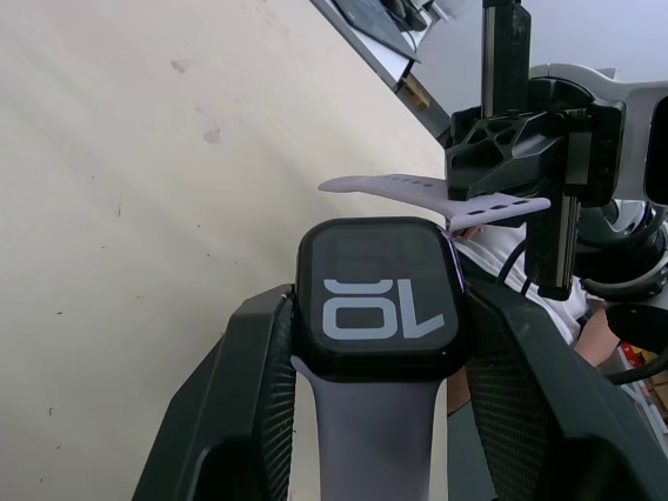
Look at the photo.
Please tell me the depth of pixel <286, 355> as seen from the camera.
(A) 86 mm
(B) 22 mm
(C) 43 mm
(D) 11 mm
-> (A)
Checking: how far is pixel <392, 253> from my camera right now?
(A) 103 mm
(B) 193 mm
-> (A)
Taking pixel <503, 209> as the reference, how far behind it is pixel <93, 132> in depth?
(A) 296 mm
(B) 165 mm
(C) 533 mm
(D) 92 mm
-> (D)
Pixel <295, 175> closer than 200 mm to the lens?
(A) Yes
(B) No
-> (B)
